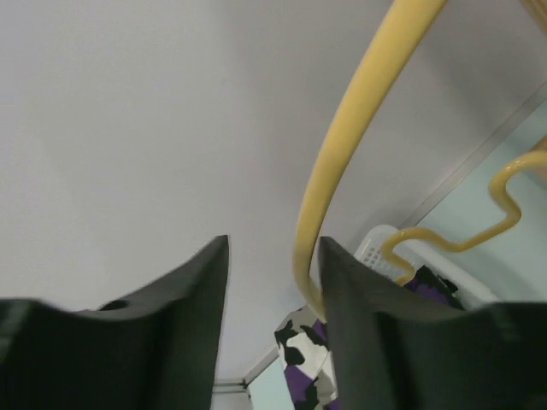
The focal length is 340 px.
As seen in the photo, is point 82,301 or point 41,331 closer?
point 41,331

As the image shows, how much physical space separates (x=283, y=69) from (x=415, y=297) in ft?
1.143

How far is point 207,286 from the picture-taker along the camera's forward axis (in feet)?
0.325

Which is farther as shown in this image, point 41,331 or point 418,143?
point 418,143

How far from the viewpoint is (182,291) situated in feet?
0.283

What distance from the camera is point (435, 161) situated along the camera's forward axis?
54.5 cm

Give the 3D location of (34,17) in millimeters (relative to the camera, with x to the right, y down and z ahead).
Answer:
(-210, -164, 286)

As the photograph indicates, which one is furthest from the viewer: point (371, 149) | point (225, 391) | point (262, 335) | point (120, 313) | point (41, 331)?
point (225, 391)

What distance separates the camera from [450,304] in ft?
1.576

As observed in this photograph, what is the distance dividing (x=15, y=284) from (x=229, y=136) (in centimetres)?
37.5

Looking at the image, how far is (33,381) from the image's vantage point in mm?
35

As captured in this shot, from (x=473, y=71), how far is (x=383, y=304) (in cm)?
49.3

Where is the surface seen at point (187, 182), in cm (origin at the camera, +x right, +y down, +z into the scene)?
(-11.8, -3.3, 44.0)

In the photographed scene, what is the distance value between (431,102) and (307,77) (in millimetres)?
195

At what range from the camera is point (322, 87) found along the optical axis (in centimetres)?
41.0

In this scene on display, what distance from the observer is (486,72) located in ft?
1.503

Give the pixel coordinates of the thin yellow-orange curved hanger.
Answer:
[342, 128]

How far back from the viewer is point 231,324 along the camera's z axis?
2.327ft
